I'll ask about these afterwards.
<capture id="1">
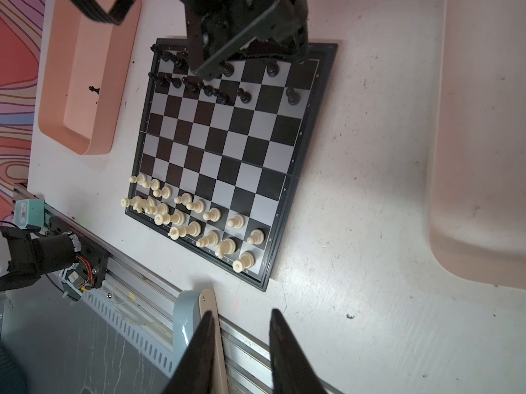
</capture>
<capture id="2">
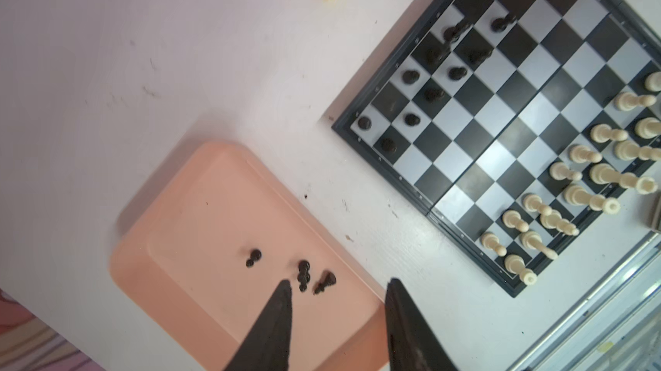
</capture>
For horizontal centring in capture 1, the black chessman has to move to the right.
